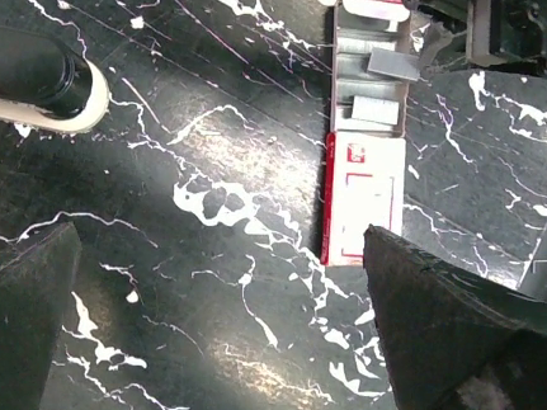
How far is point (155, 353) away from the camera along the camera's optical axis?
0.250 metres

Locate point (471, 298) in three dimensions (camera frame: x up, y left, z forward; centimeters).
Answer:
(-1.7, -3.6, 9.5)

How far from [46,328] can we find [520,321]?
105 mm

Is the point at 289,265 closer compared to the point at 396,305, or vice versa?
the point at 396,305

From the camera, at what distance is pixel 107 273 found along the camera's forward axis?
0.790 feet

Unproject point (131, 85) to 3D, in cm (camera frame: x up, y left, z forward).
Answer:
(5.9, 7.0, 23.6)

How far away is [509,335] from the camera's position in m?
0.080

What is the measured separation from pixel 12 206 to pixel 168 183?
0.248 feet

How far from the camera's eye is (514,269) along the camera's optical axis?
30.1 centimetres

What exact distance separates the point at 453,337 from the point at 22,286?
90 mm

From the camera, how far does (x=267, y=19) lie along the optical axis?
252mm

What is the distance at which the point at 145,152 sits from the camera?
0.241 metres

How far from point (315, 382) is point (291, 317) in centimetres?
3.8

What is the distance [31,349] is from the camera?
0.113 metres

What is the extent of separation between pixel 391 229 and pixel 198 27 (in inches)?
5.61

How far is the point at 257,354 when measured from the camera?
26.4cm

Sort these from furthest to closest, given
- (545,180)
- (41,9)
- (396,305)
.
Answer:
(545,180), (41,9), (396,305)

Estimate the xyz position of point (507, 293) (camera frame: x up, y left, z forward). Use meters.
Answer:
(-0.017, -0.044, 0.099)

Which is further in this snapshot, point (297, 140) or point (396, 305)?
point (297, 140)

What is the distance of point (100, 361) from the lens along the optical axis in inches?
9.58

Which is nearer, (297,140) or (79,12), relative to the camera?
(79,12)

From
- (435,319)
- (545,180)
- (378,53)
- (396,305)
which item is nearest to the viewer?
(435,319)

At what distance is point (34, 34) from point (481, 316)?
0.552 ft
